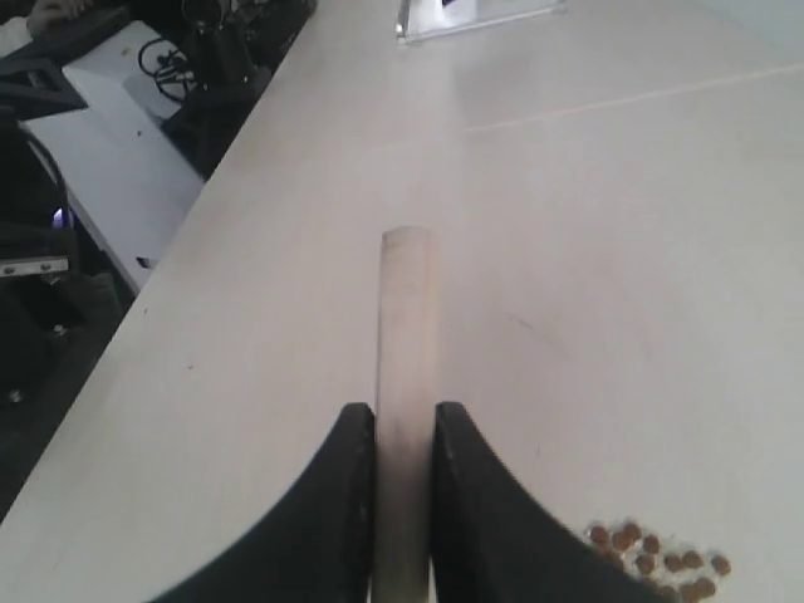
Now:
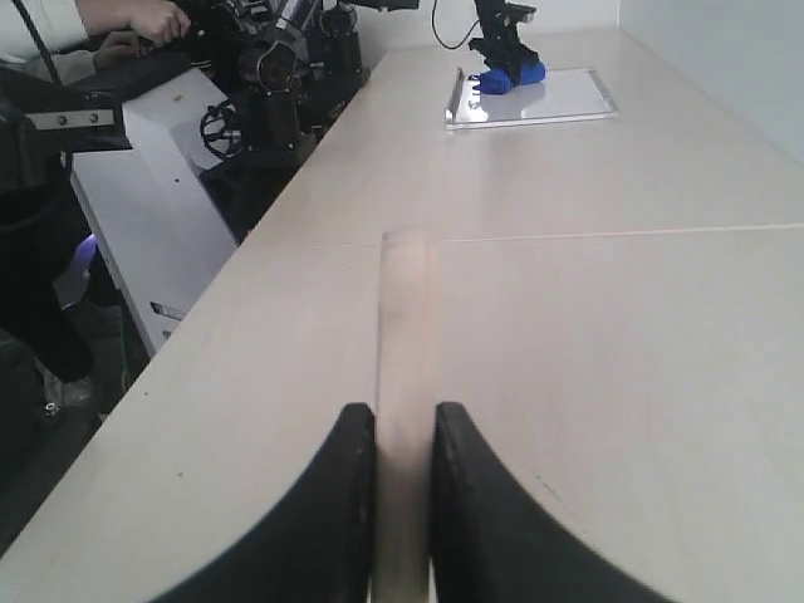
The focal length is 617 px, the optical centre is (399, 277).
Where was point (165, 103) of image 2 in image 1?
[113, 58]
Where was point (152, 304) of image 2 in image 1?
[139, 259]
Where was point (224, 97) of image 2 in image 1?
[171, 46]
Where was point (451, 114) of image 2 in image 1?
[402, 28]
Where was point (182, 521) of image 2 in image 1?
[197, 406]
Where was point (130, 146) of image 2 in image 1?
[85, 104]
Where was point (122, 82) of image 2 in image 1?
[62, 44]
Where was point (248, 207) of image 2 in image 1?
[211, 148]
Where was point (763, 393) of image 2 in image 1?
[708, 225]
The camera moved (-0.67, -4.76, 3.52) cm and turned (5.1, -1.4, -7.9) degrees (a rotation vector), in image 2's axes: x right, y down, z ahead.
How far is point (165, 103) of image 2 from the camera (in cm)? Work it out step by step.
In image 1: (113, 58)
Lens distortion: small
Corrected for the turn = (113, 58) rotated by (-5.1, 1.4, 7.9) degrees = (167, 86)
Parallax in y = 86 - 103 = -17 px
Pixels from centre = 86 - 277 = -191 px
Depth = (focal length * move down - pixels from centre * move ahead) / parallax = (617 * (-4.76) - (-191) * 3.52) / (-17) = (-2936.92 - (-672.32)) / (-17) = -2264.6 / (-17) = 133.2 cm
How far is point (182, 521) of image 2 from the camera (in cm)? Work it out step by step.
In image 1: (197, 406)
Lens distortion: small
Corrected for the turn = (197, 406) rotated by (-5.1, 1.4, 7.9) degrees = (190, 434)
Parallax in y = 434 - 521 = -87 px
Pixels from centre = 434 - 277 = 157 px
Depth = (focal length * move down - pixels from centre * move ahead) / parallax = (617 * (-4.76) - 157 * 3.52) / (-87) = (-2936.92 - 552.64) / (-87) = -3489.56 / (-87) = 40.1 cm
